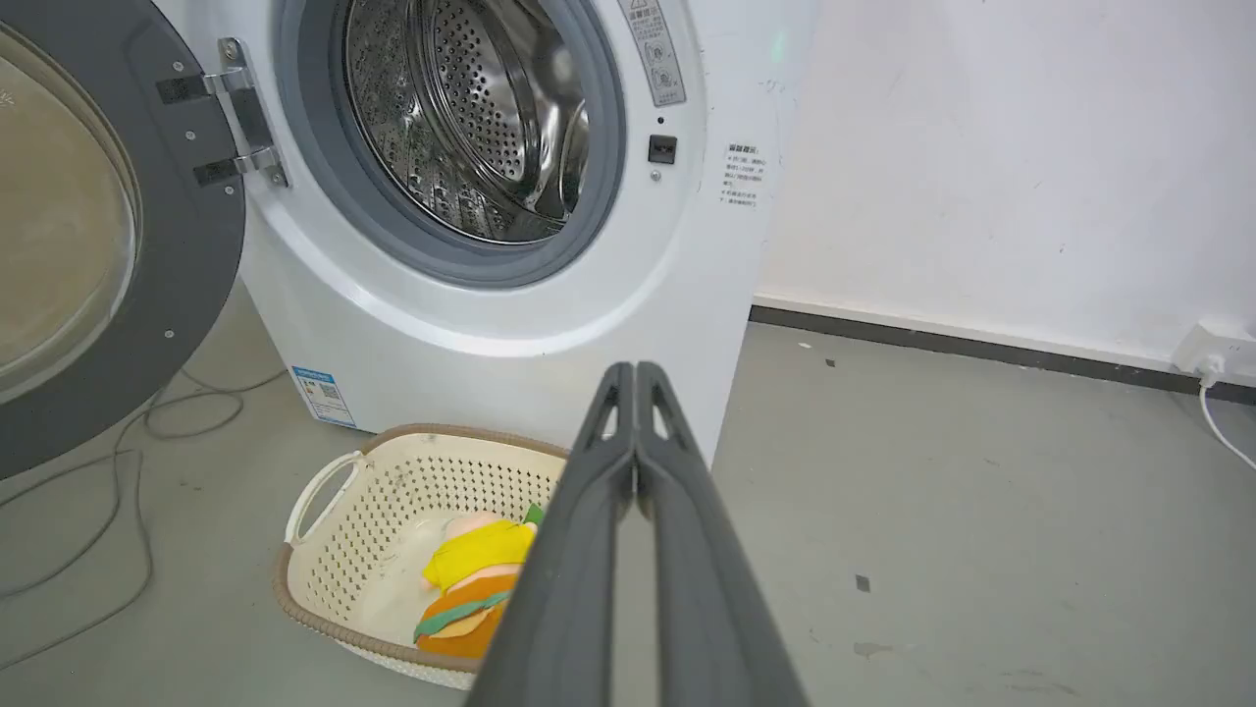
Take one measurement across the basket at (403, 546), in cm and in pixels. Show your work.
Actual size ≈ 24.9 cm
Edges: (357, 654), (454, 427)
Size in pixels = √((454 - 357)² + (654 - 427)²) = 247 px
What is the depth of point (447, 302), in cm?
55.7
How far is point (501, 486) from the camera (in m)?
0.61
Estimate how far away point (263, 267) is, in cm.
57.1
